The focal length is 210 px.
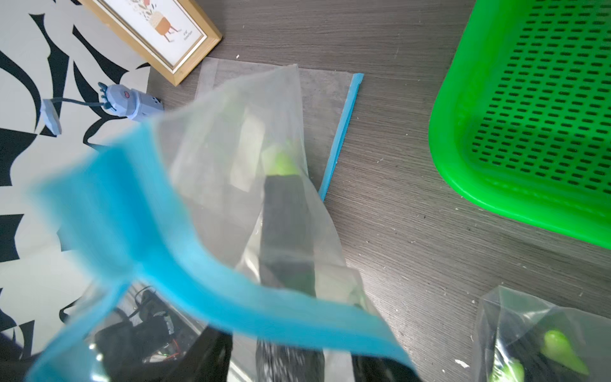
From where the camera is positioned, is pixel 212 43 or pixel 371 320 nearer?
pixel 371 320

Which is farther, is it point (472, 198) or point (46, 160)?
point (46, 160)

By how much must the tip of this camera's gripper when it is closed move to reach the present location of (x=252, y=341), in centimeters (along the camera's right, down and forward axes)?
(-4.2, 8.9, 12.1)

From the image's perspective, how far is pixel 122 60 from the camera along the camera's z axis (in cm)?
52.5

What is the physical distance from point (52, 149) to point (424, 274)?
749 millimetres

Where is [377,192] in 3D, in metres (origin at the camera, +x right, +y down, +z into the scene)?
(0.110, 0.000, 0.284)

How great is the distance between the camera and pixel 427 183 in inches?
10.12

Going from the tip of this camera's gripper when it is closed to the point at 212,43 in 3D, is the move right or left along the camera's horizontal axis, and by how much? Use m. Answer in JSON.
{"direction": "left", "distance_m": 0.154}

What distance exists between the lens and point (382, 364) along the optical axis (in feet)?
0.211

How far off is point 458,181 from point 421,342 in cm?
20.4

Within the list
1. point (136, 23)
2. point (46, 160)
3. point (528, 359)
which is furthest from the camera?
point (46, 160)

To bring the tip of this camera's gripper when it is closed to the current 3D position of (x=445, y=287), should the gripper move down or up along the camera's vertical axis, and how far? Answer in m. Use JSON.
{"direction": "down", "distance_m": 0.052}

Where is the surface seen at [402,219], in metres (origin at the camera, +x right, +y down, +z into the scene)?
(0.137, 0.032, 0.270)

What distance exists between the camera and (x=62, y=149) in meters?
0.488

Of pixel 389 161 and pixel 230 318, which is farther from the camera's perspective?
pixel 389 161

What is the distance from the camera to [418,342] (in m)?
0.263

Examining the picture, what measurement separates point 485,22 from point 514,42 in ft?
0.340

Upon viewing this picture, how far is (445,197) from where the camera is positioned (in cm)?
24.9

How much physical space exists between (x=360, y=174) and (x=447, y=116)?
133mm

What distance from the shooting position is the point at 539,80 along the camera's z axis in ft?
0.682

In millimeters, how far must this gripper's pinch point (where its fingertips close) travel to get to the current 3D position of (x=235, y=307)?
27

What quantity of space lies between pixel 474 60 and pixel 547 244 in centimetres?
18.7

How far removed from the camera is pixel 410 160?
0.266m

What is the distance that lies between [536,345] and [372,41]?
35.0 cm

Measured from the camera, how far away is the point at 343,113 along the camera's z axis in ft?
0.982

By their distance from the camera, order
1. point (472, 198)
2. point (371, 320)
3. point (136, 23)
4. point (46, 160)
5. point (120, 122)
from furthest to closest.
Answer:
1. point (120, 122)
2. point (46, 160)
3. point (136, 23)
4. point (472, 198)
5. point (371, 320)

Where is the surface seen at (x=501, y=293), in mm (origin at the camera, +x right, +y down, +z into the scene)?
(219, 99, 226)
